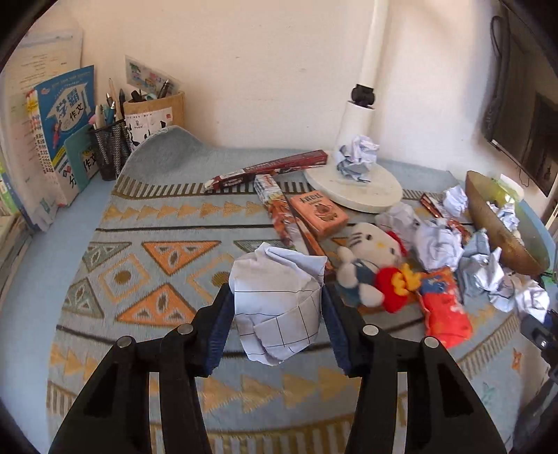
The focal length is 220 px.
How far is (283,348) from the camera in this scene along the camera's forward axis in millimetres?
88

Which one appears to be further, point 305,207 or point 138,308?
point 305,207

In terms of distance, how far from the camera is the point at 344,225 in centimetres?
22.2

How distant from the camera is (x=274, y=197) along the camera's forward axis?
233 millimetres

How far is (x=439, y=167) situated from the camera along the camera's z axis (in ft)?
1.348

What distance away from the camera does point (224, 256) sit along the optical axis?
194mm

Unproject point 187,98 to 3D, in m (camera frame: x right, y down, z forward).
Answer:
(-0.146, -0.220, 0.279)

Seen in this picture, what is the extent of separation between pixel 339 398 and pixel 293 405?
0.108ft

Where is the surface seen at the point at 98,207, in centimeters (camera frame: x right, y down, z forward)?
(-25.6, -3.7, 22.7)

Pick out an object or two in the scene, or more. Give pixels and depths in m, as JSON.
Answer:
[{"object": "Hello Kitty plush", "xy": [373, 265], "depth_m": 0.163}, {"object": "patterned mat", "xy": [146, 251], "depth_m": 0.186}, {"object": "red packet", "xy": [443, 307], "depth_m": 0.140}]

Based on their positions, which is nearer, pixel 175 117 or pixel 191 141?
pixel 175 117

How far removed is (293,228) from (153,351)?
0.159 m

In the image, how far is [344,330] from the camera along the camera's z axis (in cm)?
7.8

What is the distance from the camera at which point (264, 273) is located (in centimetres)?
10.0

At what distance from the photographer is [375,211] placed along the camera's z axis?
251mm

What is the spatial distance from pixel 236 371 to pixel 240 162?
0.284m

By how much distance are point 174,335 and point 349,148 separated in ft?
0.910

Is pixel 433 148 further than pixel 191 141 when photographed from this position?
Yes
